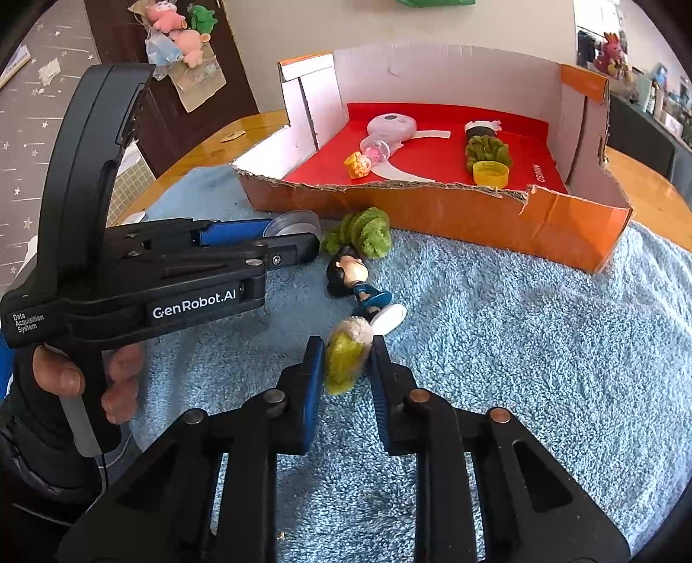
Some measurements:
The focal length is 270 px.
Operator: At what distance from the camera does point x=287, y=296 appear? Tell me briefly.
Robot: Point x=287, y=296 sits 6.2 in from the camera.
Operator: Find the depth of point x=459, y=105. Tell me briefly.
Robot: The depth at point x=459, y=105 is 9.6 in.
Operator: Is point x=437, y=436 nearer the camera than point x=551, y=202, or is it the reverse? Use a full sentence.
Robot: In this photo, of point x=437, y=436 and point x=551, y=202, the one closer to the camera is point x=437, y=436.
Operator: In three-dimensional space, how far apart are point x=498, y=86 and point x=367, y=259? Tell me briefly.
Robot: The Euclidean distance from point x=498, y=86 to point x=367, y=259 measures 10.1 in.
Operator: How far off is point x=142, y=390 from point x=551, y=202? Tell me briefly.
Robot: Going straight from point x=551, y=202 to point x=142, y=390 covers 10.2 in.
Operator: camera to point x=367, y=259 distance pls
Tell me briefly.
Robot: Point x=367, y=259 appears at a camera distance of 6.4 in.
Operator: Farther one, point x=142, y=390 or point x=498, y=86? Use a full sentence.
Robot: Given point x=142, y=390 and point x=498, y=86, the farther one from the lens is point x=498, y=86.
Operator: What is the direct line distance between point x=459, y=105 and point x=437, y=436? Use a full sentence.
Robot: The direct distance between point x=459, y=105 and point x=437, y=436 works out to 12.8 in.
